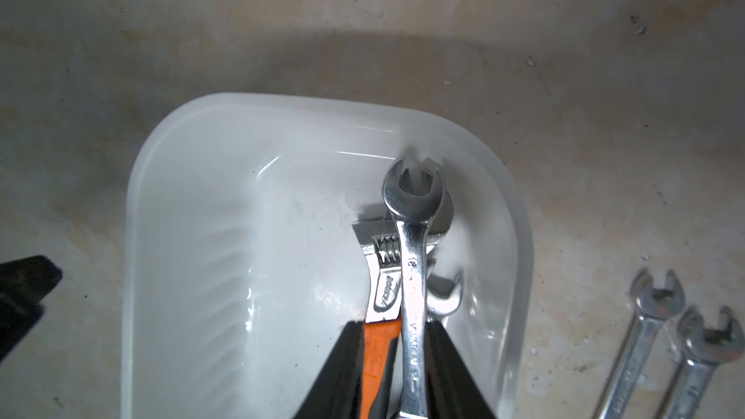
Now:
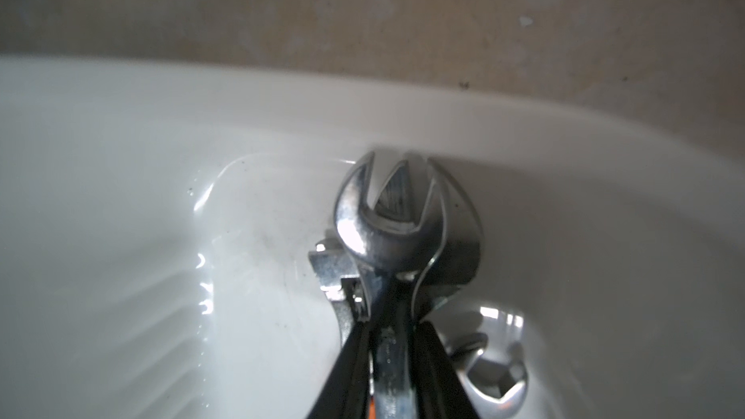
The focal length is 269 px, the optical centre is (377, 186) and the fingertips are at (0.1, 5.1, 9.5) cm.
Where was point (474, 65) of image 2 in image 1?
[423, 104]
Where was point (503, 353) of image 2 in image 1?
[450, 271]
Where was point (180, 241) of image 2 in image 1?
[241, 205]
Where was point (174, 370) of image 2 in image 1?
[229, 295]
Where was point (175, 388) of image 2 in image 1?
[228, 308]
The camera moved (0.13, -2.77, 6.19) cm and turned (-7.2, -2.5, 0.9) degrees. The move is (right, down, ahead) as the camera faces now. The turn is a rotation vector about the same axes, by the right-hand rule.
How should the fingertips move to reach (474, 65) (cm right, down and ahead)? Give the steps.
Same point in image 1: (423, 104)
Lens distortion: small
With the camera's turn undone = (423, 104) rotated by (7.2, 2.5, -0.9) degrees = (436, 64)
Disparity in x = 436 - 474 = -38 px
Pixels from centre = 436 - 377 = 59 px
Depth = (focal length * move right - pixels from centre * move ahead) / disparity = (269 * 0.13 - 59 * 6.19) / (-38) = (34.97 - 365.21) / (-38) = -330.24 / (-38) = 8.7 cm
Right of the camera ~ 3.1 cm
Down from the camera ~ -3.6 cm
Offset = (right, down, depth) - fingertips = (3.1, -3.6, 8.7) - (0.1, 5.1, 9.5) = (3.0, -8.7, -0.8) cm
Between the fingers? no
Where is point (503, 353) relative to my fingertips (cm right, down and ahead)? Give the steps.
Same point in image 1: (450, 271)
Lens distortion: small
With the camera's turn undone = (450, 271) rotated by (7.2, 2.5, -0.9) degrees = (461, 235)
Disparity in y = 235 - 353 = -118 px
Pixels from centre = 235 - 186 = 49 px
Depth = (focal length * move down - pixels from centre * move ahead) / disparity = (269 * (-2.77) - 49 * 6.19) / (-118) = (-745.13 - 303.31) / (-118) = -1048.44 / (-118) = 8.9 cm
Right of the camera ~ 4.2 cm
Down from the camera ~ 5.2 cm
Offset = (right, down, depth) - fingertips = (4.2, 5.2, 8.9) - (0.1, 5.1, 9.5) = (4.1, 0.1, -0.6) cm
Between the fingers? maybe
